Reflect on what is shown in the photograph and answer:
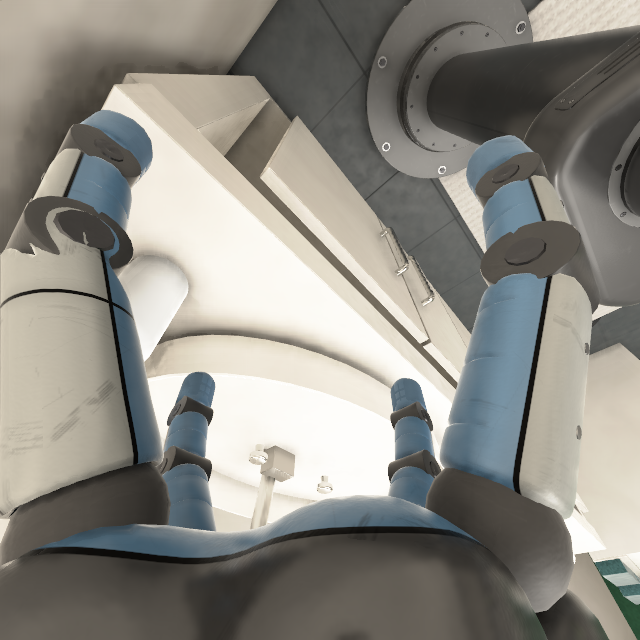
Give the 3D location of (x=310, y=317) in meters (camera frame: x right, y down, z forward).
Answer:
(-0.013, -0.003, 0.407)

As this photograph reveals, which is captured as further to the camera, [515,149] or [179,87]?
[179,87]

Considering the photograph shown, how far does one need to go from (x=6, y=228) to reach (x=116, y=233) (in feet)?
1.992

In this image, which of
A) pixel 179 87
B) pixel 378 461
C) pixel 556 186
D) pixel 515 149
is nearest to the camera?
pixel 515 149

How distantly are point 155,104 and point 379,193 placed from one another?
958 millimetres

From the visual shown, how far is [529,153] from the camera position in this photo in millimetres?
79

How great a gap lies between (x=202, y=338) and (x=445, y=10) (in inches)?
41.21

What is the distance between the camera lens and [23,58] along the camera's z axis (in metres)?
0.272

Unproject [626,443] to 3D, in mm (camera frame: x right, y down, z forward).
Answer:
(1427, 575, 1378)

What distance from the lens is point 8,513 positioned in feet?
0.127

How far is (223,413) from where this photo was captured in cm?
54.5

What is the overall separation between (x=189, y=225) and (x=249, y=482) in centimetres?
62.4

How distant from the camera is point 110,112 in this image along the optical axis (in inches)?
3.45

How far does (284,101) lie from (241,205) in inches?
33.52

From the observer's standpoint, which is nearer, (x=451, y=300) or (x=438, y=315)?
(x=438, y=315)

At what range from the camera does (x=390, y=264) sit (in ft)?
2.376

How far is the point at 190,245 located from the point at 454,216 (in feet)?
3.700

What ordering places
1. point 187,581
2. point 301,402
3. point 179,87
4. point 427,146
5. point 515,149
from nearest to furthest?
point 187,581
point 515,149
point 179,87
point 301,402
point 427,146

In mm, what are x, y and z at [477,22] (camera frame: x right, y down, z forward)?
(404, -763, 759)

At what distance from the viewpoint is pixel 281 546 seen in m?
0.029

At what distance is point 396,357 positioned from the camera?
1.504 ft

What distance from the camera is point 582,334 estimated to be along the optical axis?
5.1cm

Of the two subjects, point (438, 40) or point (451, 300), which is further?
point (451, 300)
